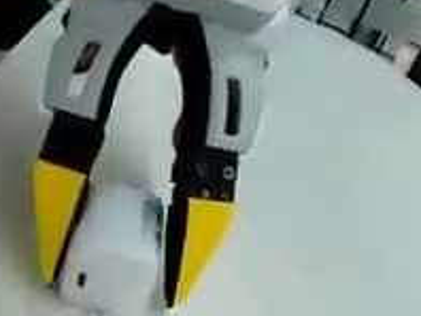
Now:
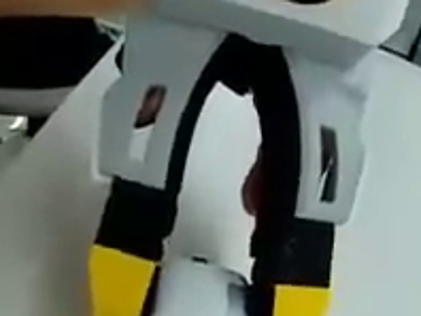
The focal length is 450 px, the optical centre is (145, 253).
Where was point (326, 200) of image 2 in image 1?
[231, 133]
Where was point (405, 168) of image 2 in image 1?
[323, 127]
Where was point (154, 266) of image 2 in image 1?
[84, 179]
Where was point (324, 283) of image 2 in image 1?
[228, 199]
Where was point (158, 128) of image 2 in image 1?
[92, 74]
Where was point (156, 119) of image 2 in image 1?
[91, 67]
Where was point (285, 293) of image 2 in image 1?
[196, 205]
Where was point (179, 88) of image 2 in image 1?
[111, 44]
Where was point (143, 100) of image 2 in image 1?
[82, 52]
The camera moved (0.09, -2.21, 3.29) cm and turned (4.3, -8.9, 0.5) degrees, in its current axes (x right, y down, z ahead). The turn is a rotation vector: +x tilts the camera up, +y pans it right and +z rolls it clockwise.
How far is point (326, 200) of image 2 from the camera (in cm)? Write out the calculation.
In image 1: (231, 133)
Lens distortion: too large to triangulate
Depth by eye ≈ 14.7 cm
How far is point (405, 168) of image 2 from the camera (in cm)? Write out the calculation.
In image 1: (323, 127)
Lens distortion: too large to triangulate
Depth by eye ≈ 40.5 cm
